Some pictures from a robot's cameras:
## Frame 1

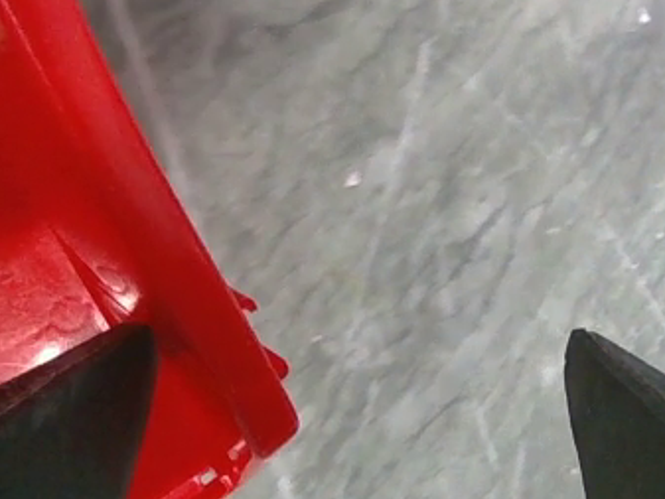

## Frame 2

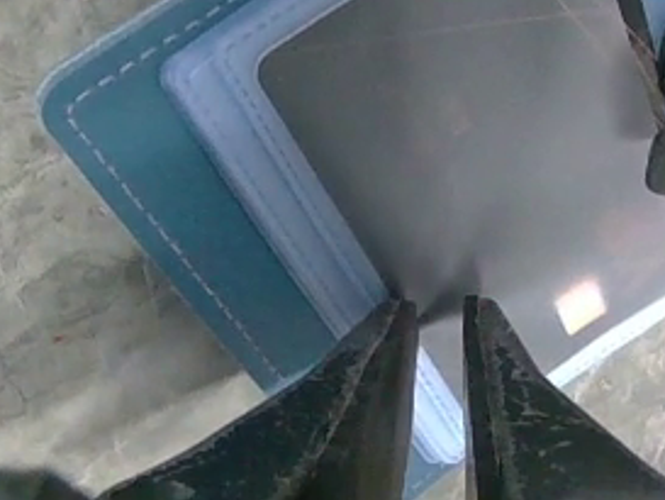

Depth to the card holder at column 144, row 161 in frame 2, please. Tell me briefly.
Looks like 12.9 cm.

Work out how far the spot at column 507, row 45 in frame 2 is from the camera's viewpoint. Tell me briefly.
It's 13.4 cm away.

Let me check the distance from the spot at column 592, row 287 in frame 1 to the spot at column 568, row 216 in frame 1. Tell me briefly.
3.5 cm

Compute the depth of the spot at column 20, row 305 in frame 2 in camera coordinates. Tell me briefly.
Looks like 13.5 cm.

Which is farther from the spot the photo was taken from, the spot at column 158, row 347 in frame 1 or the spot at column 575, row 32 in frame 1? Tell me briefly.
The spot at column 575, row 32 in frame 1 is further away.

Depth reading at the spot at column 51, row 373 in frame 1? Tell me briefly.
Depth: 11.3 cm.

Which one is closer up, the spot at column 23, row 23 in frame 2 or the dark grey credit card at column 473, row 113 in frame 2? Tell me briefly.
I'd say the spot at column 23, row 23 in frame 2.

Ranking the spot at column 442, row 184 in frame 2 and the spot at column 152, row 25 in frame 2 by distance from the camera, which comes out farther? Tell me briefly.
The farther one is the spot at column 442, row 184 in frame 2.

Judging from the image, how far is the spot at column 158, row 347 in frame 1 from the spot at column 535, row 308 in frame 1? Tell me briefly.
Estimated: 16.9 cm.

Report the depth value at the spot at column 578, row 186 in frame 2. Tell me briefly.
It's about 14.9 cm away.

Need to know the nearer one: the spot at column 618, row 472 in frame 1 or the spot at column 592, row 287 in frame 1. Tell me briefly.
Looks like the spot at column 618, row 472 in frame 1.

